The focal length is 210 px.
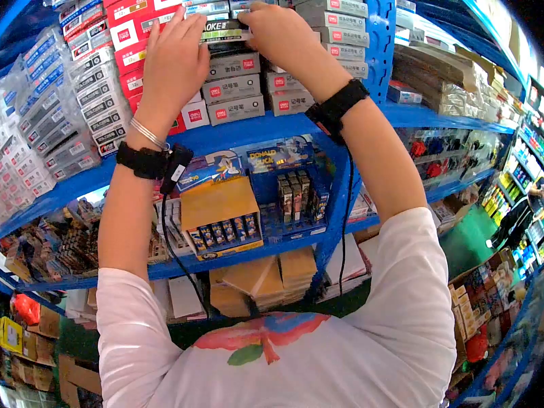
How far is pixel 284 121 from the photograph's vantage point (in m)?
0.35

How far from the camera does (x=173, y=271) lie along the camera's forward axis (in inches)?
25.16

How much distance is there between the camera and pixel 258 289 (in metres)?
0.89

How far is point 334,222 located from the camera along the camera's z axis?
2.299ft

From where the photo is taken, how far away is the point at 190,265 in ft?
2.08

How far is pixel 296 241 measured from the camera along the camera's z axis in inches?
26.64

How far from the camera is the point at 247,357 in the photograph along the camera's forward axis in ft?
0.72

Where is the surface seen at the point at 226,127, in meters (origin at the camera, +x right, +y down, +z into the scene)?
(-0.074, -0.128, 0.329)

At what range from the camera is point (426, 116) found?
0.46 meters

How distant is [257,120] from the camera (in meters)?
0.33

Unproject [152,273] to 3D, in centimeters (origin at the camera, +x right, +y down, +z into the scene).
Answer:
(-41.6, 24.2, 62.2)
